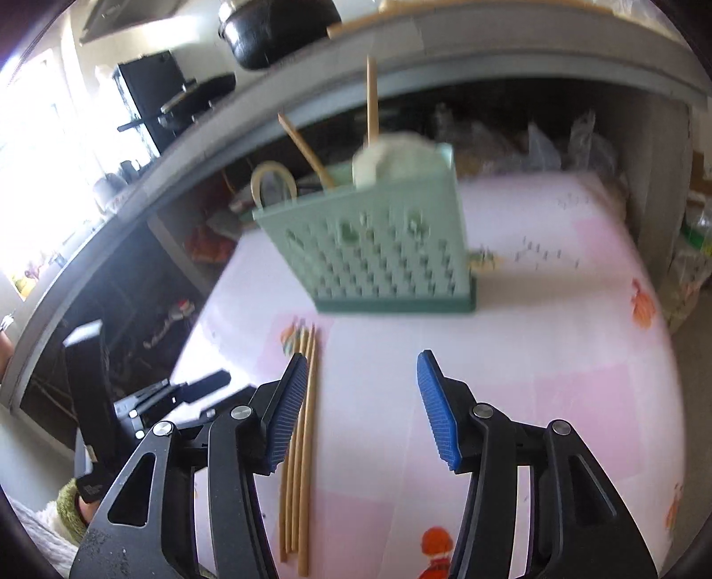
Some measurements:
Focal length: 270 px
> Which of these two is further from the camera: pixel [540, 95], pixel [275, 136]?
1) pixel [540, 95]
2) pixel [275, 136]
1
> Seen from the camera, which is farther off, pixel [407, 454] or pixel [280, 102]?
1) pixel [407, 454]
2) pixel [280, 102]
2
> Estimate how far from the lens pixel [264, 441] is.
1) 0.068 m
2) 0.129 m
1
> Depth to pixel [355, 316], please.
1) 0.313 m
2) 1.381 m
3) 2.900 m
4) 0.657 m
1
